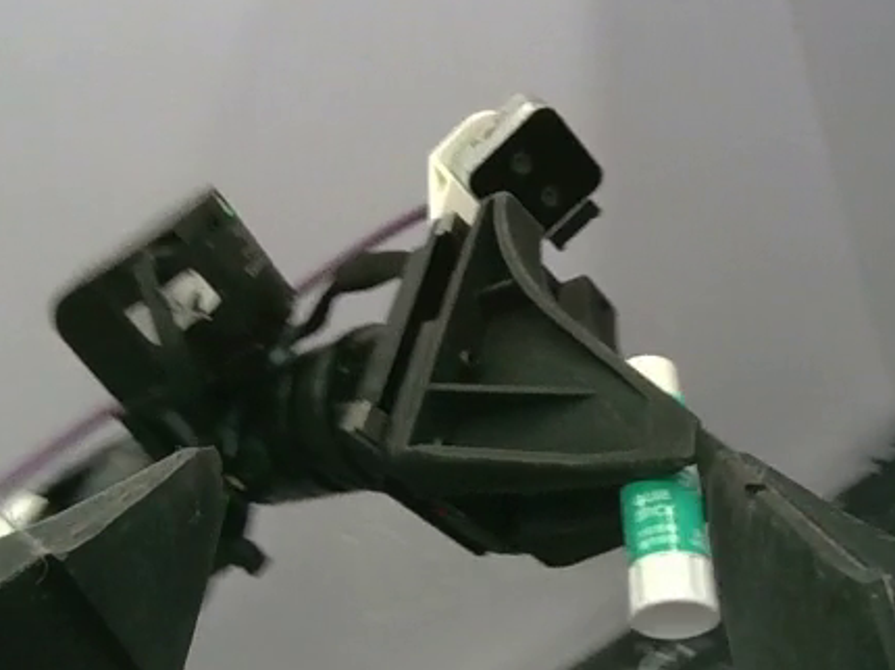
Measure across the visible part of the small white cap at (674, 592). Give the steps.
Real size: about 2.1 cm
Endpoints: (674, 552), (674, 639)
Size in the image = 639 - 552 = 87 px
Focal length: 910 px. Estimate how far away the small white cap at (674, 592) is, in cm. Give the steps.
Distance from the camera = focal length * real size / size in the image = 910 * 2.1 / 87 = 22.0 cm
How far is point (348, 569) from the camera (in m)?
0.780
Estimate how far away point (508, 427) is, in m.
0.244
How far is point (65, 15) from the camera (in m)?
0.600
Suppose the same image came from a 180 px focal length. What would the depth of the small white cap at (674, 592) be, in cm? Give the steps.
Distance from the camera = focal length * real size / size in the image = 180 * 2.1 / 87 = 4.3 cm
